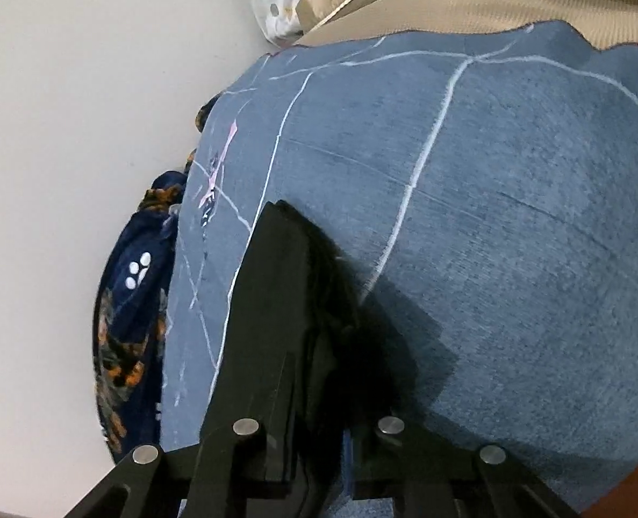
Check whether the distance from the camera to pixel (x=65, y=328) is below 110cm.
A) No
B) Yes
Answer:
B
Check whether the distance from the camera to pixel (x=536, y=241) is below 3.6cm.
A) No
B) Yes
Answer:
A
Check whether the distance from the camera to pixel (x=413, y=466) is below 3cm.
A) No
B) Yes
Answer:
A
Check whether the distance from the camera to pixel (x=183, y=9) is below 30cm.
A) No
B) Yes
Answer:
A
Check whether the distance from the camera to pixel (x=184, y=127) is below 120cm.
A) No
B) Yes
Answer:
B
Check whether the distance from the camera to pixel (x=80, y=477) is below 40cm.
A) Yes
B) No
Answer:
B
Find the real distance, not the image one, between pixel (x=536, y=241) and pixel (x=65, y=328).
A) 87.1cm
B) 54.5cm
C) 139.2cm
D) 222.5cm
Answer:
A
